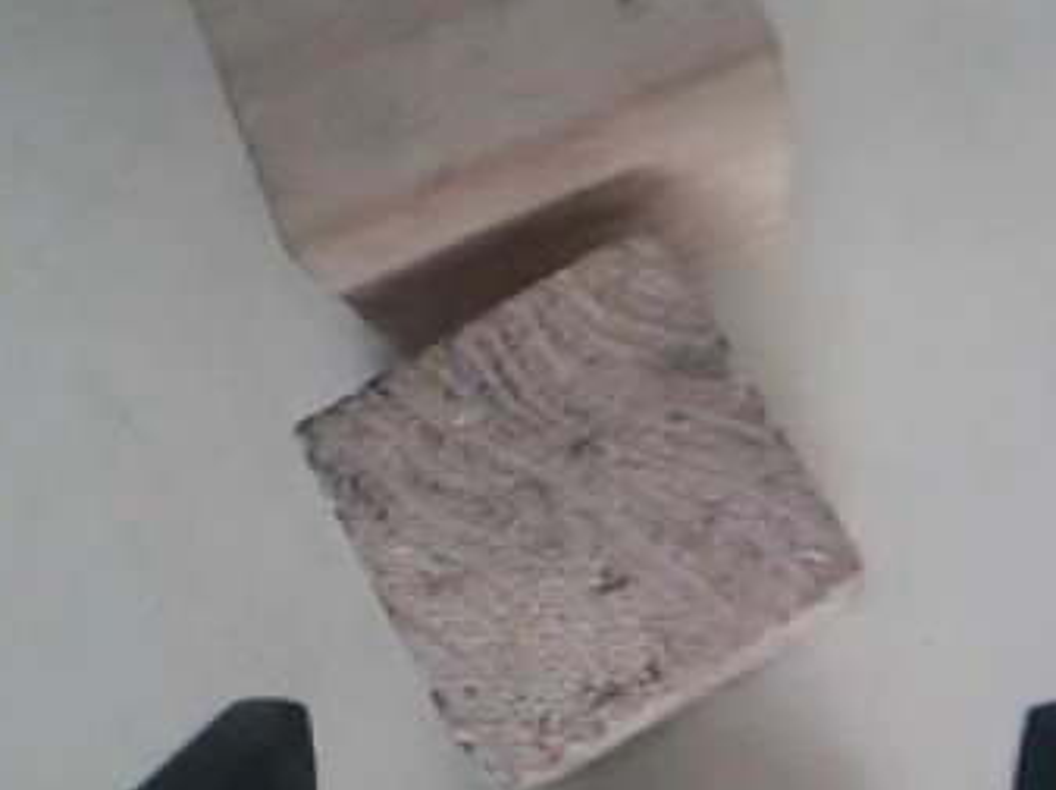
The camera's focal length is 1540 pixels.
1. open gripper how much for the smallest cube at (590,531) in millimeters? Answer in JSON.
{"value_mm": 48}
